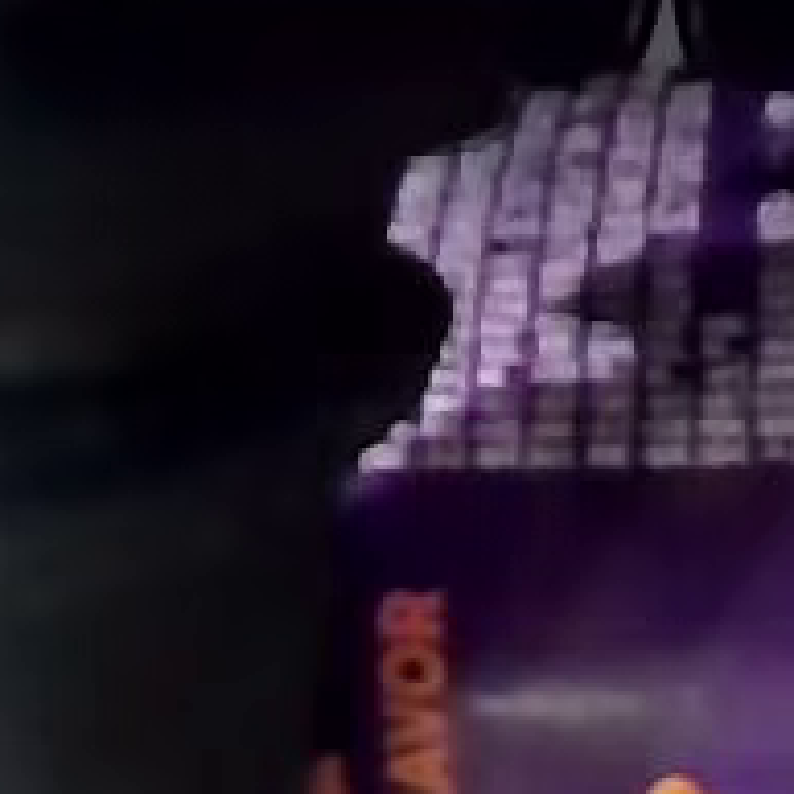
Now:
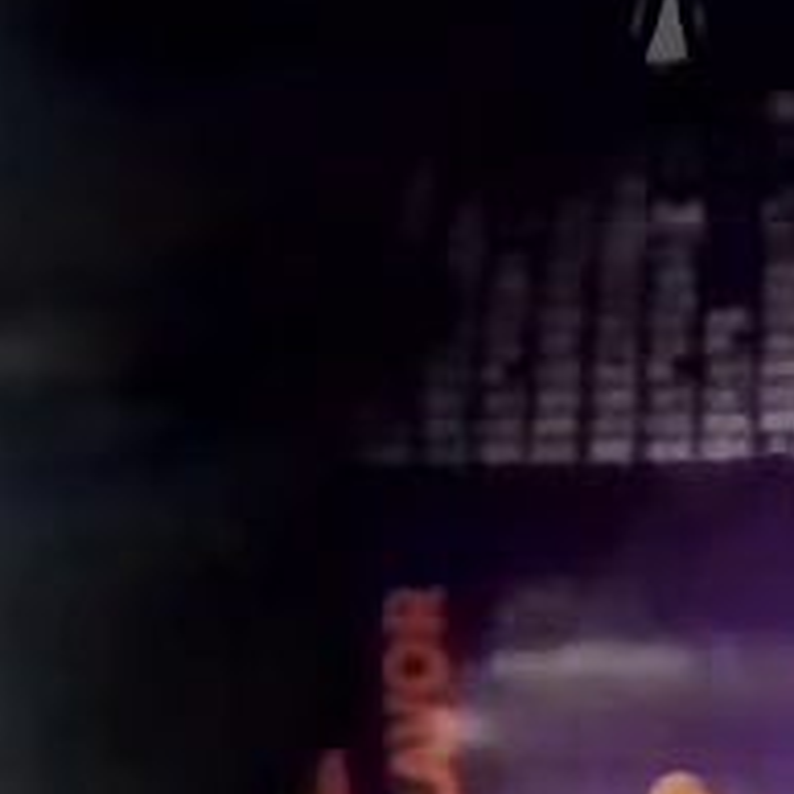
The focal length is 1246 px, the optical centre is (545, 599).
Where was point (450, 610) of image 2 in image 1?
moved
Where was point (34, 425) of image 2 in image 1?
on the gripper
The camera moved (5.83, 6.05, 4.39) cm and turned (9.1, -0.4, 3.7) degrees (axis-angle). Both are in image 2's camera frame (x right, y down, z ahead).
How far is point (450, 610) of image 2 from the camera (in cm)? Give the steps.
In image 1: it moved, so can't triangulate
Depth ≈ 7.1 cm
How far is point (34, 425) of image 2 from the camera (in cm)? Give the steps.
In image 1: it moves with the camera, so can't triangulate
Depth ≈ 5.0 cm
